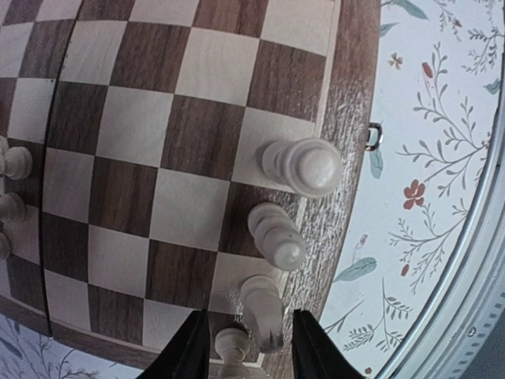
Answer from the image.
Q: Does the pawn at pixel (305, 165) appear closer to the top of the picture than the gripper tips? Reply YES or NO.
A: YES
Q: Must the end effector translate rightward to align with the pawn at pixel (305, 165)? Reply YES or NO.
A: YES
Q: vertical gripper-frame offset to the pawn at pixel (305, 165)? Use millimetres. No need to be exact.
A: up 65
